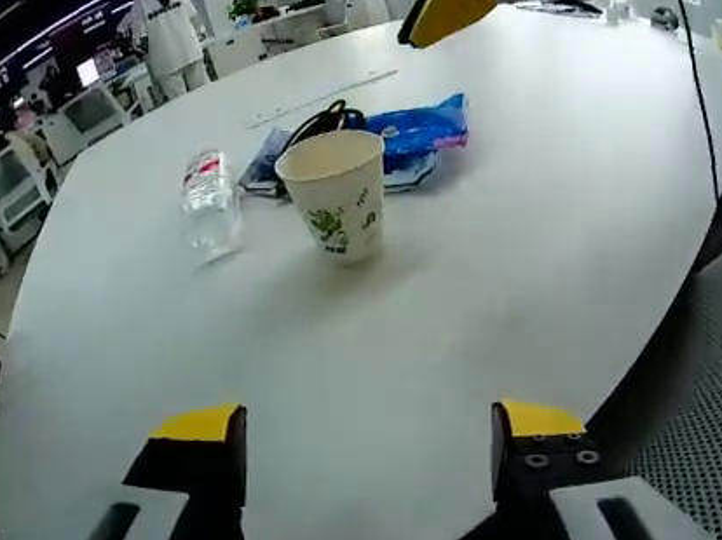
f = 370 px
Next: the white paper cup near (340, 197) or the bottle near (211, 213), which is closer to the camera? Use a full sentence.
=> Measured from the camera, the closer of the white paper cup near (340, 197) and the bottle near (211, 213) is the white paper cup.
